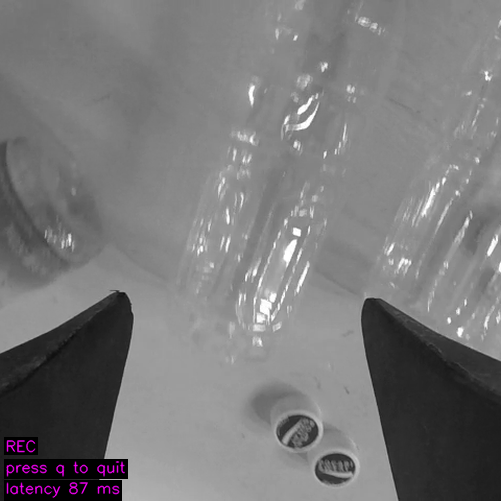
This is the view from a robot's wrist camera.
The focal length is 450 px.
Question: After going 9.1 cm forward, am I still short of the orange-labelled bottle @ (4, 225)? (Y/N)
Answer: N

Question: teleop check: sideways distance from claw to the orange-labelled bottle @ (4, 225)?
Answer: 10 cm to the left

